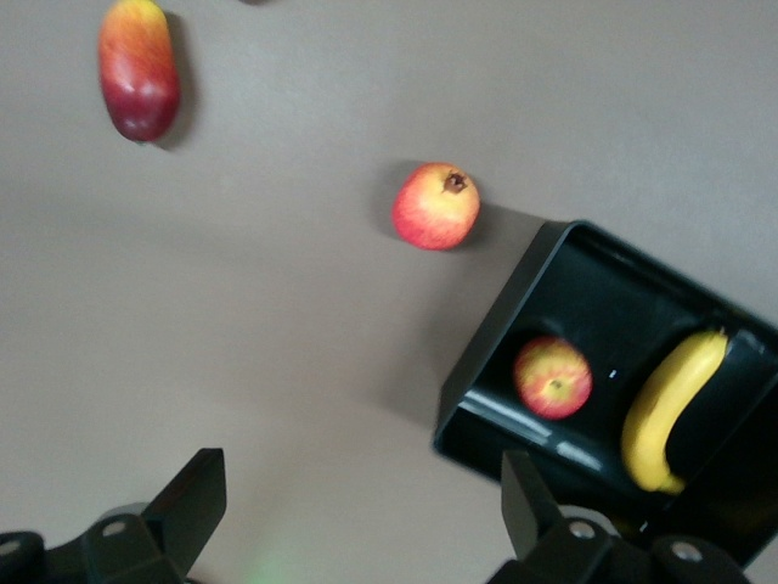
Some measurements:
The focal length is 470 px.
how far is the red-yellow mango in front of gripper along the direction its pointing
26.3 cm.
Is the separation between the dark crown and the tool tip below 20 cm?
No.
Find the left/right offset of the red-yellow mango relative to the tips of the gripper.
Left by 21.2 cm.
